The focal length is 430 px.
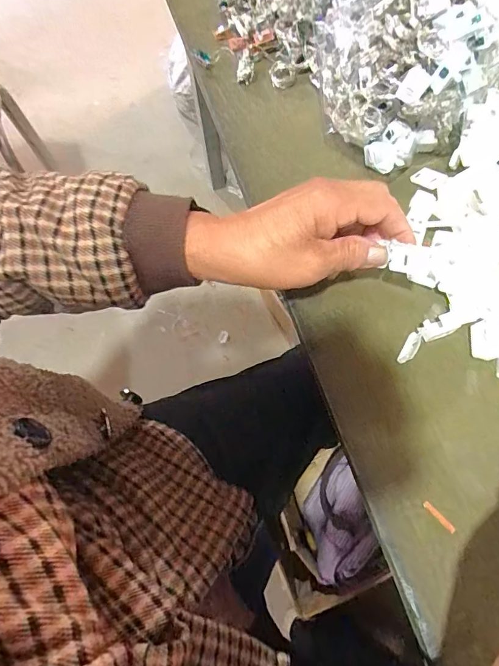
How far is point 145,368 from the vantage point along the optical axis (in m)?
1.119

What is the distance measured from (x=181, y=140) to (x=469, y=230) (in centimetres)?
124.1

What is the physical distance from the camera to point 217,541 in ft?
1.183

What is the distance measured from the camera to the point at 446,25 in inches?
13.77

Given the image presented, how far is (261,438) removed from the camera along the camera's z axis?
51.4 centimetres

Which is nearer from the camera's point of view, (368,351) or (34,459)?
(34,459)

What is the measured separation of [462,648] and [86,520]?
22.8 centimetres

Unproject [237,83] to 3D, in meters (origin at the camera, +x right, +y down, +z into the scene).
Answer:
(-0.012, -0.265, 0.437)

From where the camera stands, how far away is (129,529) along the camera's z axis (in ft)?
1.076

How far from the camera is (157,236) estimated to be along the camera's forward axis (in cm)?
28.4

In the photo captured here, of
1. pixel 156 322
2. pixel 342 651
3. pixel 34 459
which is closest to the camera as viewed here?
pixel 34 459

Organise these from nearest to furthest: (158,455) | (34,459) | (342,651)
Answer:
(34,459) < (158,455) < (342,651)

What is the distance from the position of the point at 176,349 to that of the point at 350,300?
819 millimetres

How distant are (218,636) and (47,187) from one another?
0.323 meters

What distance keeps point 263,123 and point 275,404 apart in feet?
1.017

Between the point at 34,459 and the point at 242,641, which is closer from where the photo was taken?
the point at 34,459

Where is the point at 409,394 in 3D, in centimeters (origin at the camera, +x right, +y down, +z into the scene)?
(11.3, 4.2, 30.4)

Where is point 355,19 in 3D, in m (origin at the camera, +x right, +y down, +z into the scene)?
(0.103, -0.306, 0.391)

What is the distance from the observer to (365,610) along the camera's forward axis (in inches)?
28.29

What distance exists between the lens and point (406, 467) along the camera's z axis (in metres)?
0.286

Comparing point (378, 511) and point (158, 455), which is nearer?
point (378, 511)

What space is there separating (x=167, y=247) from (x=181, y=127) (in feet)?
4.111

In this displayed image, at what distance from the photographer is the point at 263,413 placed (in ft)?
1.700
